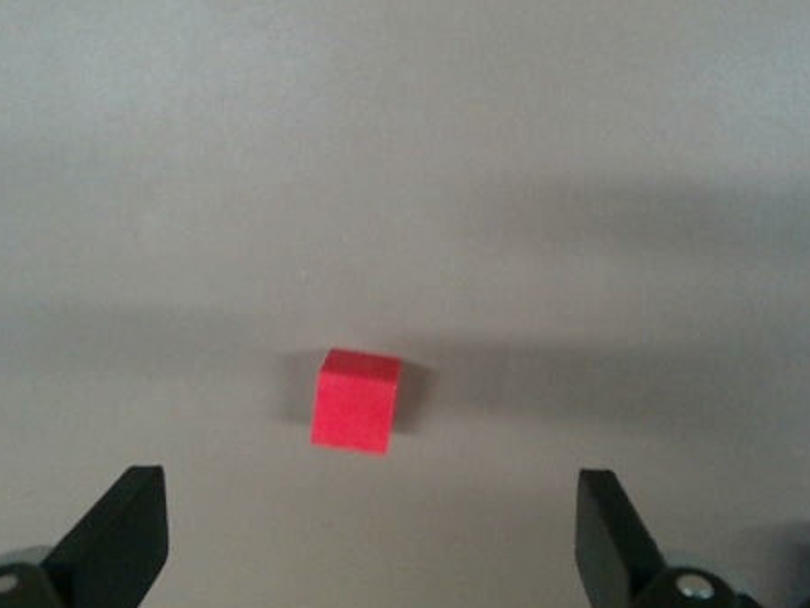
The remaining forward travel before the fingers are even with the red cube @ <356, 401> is 149mm.
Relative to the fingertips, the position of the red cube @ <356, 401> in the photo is higher.
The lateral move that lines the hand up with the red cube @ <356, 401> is 17mm left.
